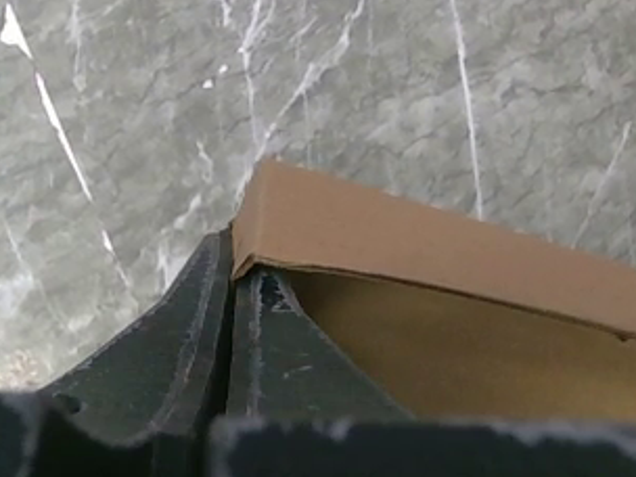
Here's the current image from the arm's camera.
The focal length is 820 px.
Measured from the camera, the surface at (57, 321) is 33.6 cm away.
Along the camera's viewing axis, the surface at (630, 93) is 41.5 cm out.
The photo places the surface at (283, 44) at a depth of 38.1 cm.
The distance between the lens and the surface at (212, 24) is 37.6 cm.
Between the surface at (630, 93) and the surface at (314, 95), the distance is 16.3 cm.
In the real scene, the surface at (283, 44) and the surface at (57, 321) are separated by 16.1 cm, point to point.
